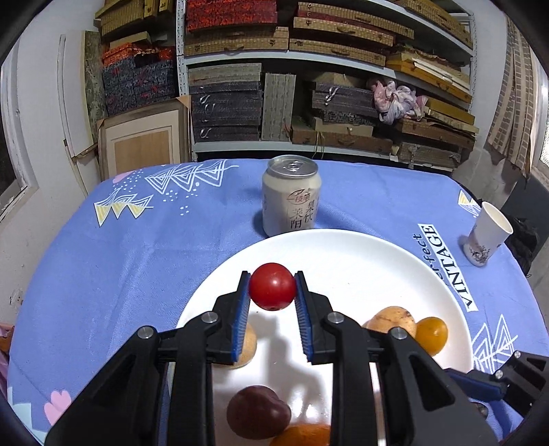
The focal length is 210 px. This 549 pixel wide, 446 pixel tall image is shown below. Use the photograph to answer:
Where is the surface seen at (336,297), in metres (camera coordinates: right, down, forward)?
(0.062, 0.069, 0.187)

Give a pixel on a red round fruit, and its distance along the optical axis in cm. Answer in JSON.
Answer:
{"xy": [272, 286], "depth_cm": 10.4}

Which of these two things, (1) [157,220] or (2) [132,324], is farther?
(1) [157,220]

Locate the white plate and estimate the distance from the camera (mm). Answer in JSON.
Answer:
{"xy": [343, 254], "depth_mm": 211}

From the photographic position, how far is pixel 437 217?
0.964 ft

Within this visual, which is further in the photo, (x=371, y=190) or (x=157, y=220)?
(x=371, y=190)

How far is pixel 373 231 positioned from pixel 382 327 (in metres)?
0.156

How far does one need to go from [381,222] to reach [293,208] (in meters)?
0.151

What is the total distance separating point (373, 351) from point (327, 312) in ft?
0.089

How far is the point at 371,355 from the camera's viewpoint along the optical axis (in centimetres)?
6.5

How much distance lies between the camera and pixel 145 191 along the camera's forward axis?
0.329 meters

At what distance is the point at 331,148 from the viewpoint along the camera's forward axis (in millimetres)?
1107

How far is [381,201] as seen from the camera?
317 mm

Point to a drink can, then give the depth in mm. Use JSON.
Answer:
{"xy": [292, 195], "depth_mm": 205}

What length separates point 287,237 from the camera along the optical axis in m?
0.209

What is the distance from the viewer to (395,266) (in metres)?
0.192

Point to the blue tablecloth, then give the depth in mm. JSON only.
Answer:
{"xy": [137, 247], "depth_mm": 234}

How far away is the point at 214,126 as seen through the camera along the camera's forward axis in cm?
106.2

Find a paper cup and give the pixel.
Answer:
[487,236]

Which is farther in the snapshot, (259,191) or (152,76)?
(152,76)

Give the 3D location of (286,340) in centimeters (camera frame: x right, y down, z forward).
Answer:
(1.3, 9.5, 15.6)

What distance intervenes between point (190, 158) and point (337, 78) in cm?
91.7
